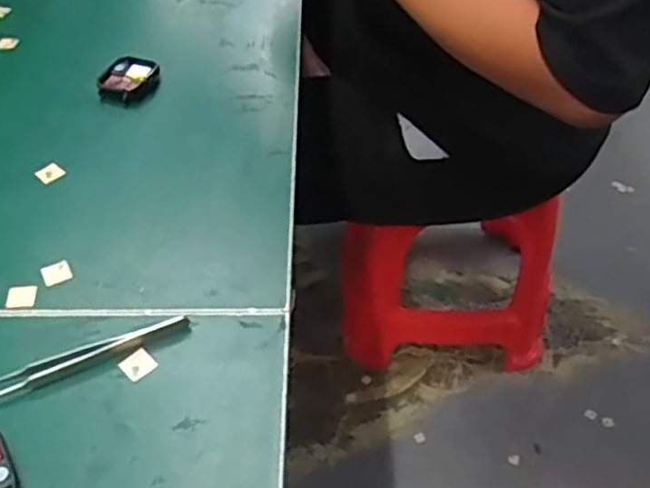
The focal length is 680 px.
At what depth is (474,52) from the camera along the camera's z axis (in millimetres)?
513

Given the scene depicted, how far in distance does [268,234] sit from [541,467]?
0.824 meters

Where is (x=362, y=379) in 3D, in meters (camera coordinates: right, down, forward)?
(0.066, 0.236, 1.181)

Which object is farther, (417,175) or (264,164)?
(417,175)

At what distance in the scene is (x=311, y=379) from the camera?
1.159 meters

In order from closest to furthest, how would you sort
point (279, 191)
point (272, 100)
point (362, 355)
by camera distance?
point (279, 191) → point (272, 100) → point (362, 355)

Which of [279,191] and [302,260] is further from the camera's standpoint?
[302,260]

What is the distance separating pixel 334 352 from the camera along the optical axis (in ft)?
3.973

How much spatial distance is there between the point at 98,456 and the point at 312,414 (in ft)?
2.725

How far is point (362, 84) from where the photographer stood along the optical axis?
30.79 inches

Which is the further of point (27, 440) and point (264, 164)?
point (264, 164)

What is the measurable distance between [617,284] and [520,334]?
0.419 m

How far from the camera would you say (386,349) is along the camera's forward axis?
1134 millimetres

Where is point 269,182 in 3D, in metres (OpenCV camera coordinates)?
(-0.037, -0.041, 0.452)

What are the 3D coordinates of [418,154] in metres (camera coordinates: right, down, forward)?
(0.102, -0.097, 0.744)

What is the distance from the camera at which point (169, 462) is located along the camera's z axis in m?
0.315

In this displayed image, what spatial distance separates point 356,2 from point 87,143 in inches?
14.59

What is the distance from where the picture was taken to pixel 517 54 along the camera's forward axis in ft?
1.598

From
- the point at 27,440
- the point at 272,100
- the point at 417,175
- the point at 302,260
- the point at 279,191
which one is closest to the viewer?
the point at 27,440

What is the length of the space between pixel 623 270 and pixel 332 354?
65.1cm

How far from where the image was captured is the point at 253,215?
0.432 metres

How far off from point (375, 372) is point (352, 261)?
0.226 m

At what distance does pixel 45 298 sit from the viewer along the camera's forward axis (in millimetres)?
382
